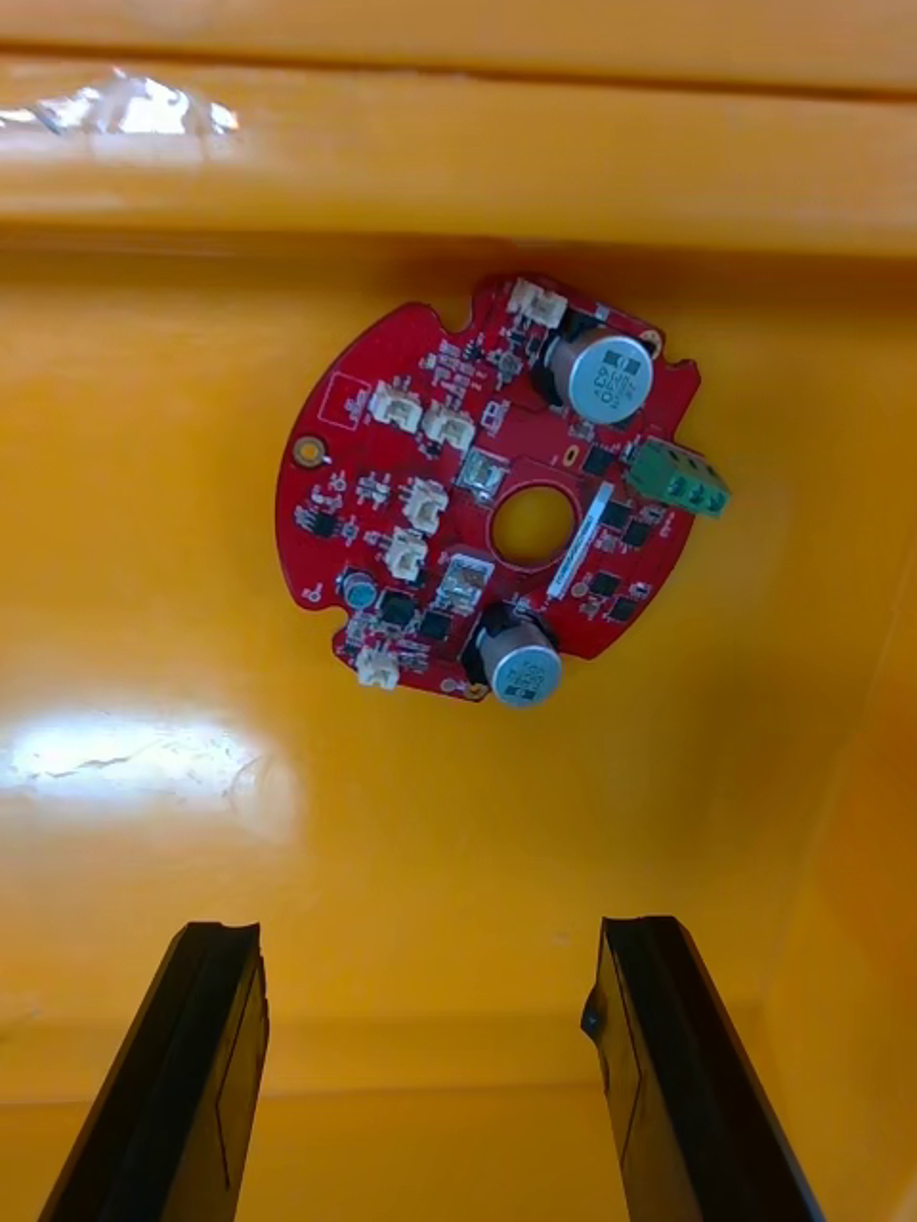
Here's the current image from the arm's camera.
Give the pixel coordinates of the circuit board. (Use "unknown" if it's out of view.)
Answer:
(493, 495)
